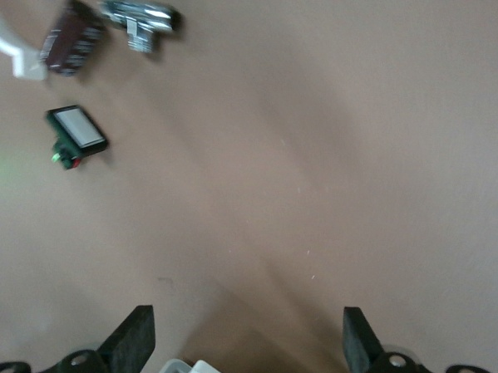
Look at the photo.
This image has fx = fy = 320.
Would you say the white curved clamp is less than 20 inches from the gripper's fingertips? Write 1 for yes and 0 for no.
1
